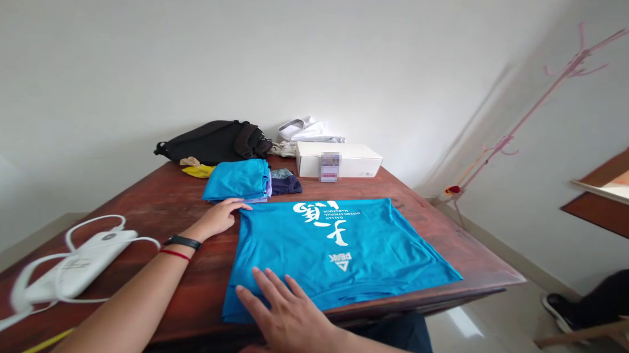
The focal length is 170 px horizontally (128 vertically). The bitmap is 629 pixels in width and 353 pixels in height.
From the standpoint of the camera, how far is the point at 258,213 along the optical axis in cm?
49.5

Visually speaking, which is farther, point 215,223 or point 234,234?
point 234,234

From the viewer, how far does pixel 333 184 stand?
2.278 ft

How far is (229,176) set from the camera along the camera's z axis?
0.568m

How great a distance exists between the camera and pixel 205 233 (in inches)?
14.76

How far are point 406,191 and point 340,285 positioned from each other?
518 millimetres

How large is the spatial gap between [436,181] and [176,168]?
1951 millimetres

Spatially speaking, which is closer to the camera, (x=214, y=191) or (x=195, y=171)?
(x=214, y=191)

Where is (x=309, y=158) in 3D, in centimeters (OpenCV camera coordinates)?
(-1.8, -9.5, 67.1)

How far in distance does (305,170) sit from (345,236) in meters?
0.360

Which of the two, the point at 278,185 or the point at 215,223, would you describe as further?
the point at 278,185

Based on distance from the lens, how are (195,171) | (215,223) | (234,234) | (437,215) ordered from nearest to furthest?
(215,223) → (234,234) → (437,215) → (195,171)

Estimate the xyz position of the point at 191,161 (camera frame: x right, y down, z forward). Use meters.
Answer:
(-0.462, -0.074, 0.658)

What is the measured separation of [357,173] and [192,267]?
60.9cm

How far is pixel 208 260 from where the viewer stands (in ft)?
1.215

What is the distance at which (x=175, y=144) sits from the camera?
0.716 meters

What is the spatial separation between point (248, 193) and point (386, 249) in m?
0.409

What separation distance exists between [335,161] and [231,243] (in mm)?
472

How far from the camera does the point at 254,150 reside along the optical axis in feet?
2.328

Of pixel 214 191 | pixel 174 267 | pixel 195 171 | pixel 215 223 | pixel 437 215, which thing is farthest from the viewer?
pixel 195 171

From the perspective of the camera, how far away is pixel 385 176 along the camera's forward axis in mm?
827

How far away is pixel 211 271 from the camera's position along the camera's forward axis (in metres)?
0.355

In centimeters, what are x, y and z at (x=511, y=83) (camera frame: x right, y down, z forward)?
(121.1, -75.6, 102.8)
